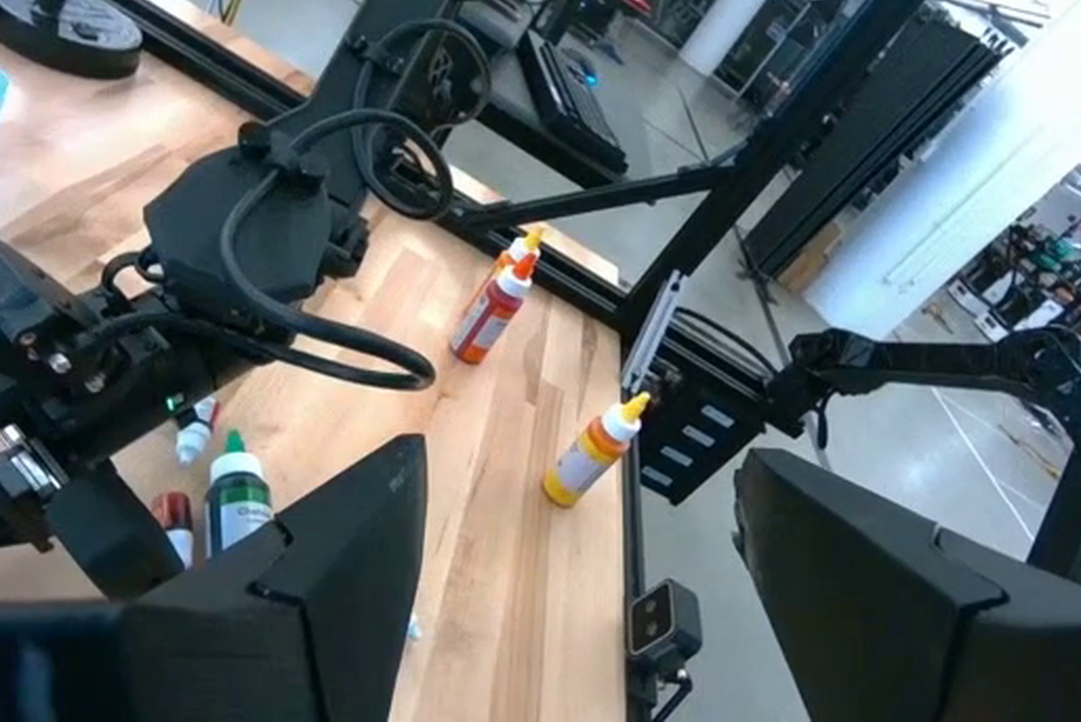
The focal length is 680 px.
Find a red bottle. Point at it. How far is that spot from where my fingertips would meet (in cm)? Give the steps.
Where the fingertips would meet: pixel (590, 471), depth ≈ 11.0 cm
Red bottle: pixel (495, 304), depth ≈ 58.1 cm
Ahead = object depth − fingertip depth = 58.1 − 11.0 = 47.1 cm
Right of the fingertips ≈ -3.7 cm
Down from the fingertips ≈ -6.0 cm
Straight-line distance = √(ahead² + right² + down²) = √(47.1² + (-3.7)² + (-6.0)²) = 47.6 cm
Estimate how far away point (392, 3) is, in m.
0.35
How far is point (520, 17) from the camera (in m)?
1.26
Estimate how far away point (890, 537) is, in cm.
7.3
